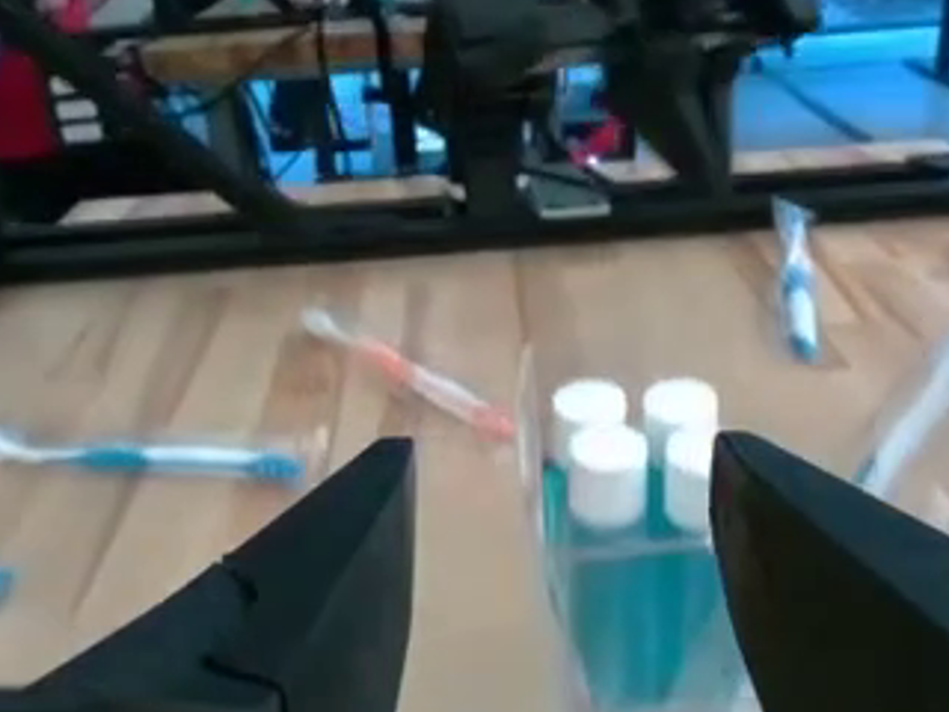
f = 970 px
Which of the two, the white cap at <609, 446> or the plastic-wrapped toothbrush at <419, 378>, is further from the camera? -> the plastic-wrapped toothbrush
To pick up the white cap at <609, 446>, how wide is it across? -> 0.8 in
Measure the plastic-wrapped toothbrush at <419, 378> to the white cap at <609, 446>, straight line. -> 9.7 in
